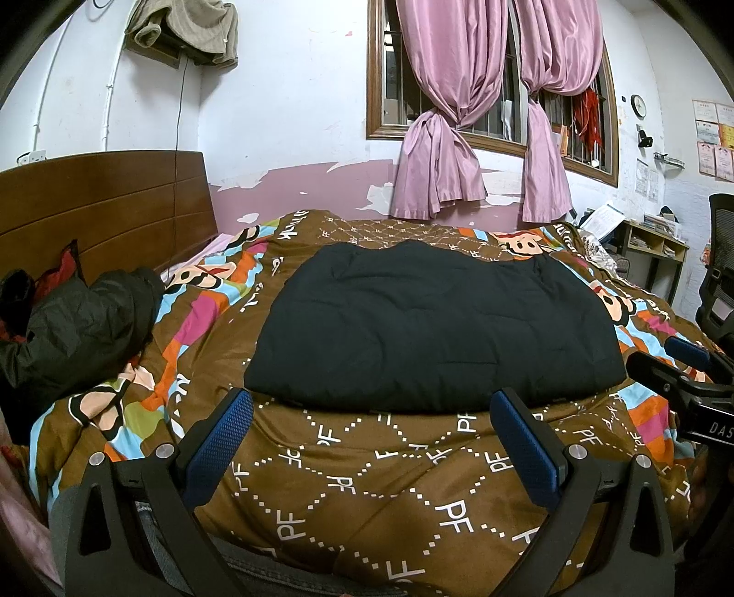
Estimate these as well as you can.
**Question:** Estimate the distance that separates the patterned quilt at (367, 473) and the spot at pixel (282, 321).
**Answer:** About 18.9 cm

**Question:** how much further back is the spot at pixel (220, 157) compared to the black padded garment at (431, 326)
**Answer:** About 89.3 cm

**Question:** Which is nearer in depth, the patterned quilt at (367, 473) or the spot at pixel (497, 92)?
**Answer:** The patterned quilt at (367, 473)

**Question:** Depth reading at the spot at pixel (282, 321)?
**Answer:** About 30.2 cm

